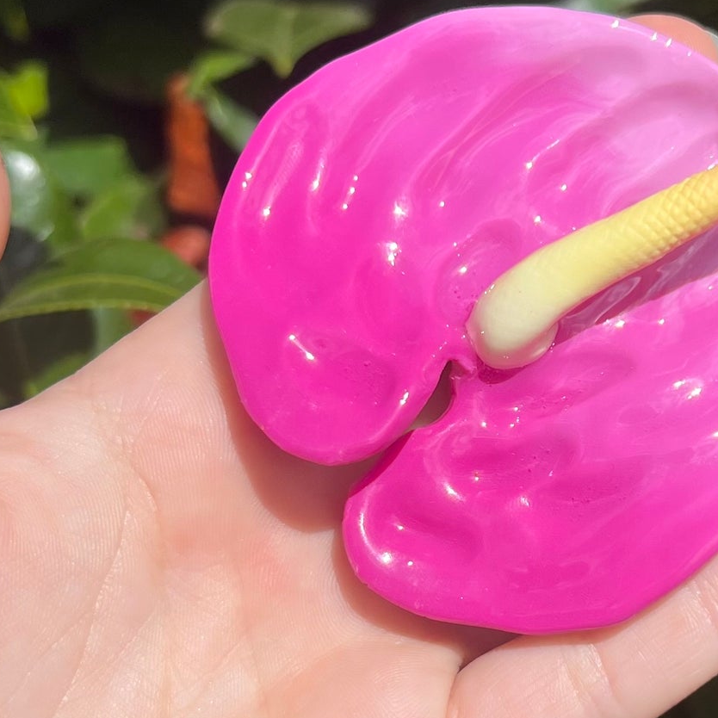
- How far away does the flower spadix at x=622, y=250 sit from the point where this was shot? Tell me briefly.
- That's 24.0 cm.
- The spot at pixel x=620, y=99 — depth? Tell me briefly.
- Looks like 25.5 cm.
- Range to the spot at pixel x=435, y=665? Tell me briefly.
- Looks like 25.4 cm.
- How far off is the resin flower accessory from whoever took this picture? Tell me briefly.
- Roughly 24.2 cm from the viewpoint.
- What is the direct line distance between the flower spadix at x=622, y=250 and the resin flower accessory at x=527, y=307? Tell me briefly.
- The distance is about 1.3 cm.
